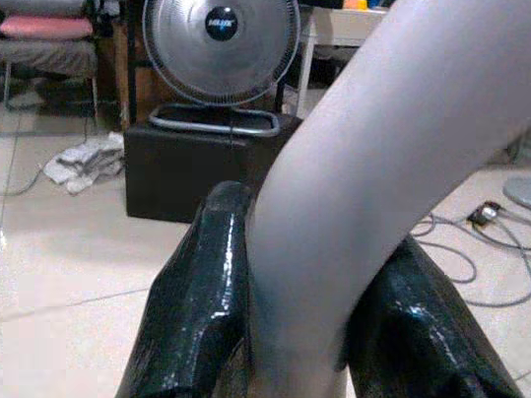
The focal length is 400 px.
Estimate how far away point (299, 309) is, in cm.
6.3
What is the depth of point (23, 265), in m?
0.963
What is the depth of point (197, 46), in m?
1.040
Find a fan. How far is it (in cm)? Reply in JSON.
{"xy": [221, 9], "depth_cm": 103.2}
